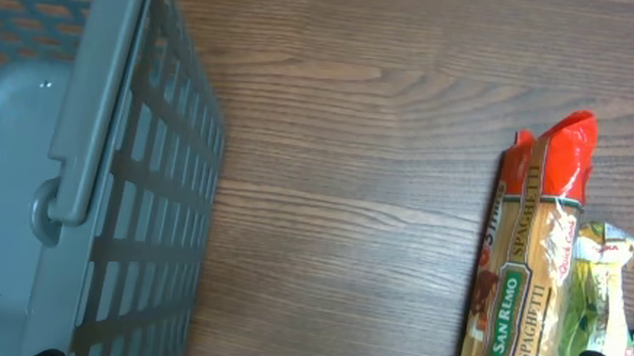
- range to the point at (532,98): 42.4 cm
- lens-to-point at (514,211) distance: 36.6 cm
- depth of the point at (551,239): 33.7 cm
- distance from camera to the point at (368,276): 40.3 cm
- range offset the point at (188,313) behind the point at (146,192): 14.5 cm
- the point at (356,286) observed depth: 40.2 cm
